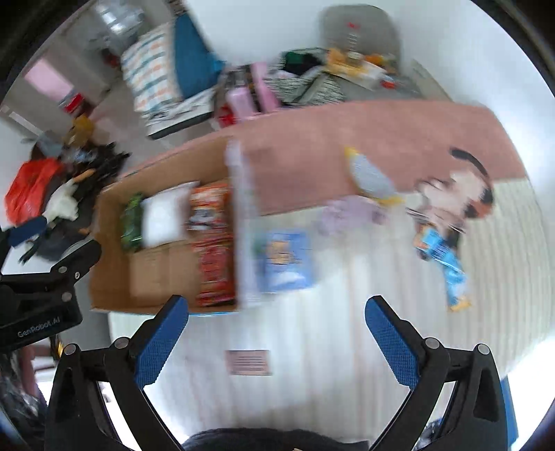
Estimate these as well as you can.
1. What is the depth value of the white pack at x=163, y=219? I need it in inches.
13.6 in
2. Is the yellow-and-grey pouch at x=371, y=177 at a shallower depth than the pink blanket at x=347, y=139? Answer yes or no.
Yes
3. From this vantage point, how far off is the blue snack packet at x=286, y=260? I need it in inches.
12.3 in
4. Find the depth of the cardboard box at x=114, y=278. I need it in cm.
35.4 cm
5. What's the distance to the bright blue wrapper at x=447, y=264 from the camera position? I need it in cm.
26.5 cm
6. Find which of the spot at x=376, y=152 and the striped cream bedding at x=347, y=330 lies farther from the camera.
The spot at x=376, y=152
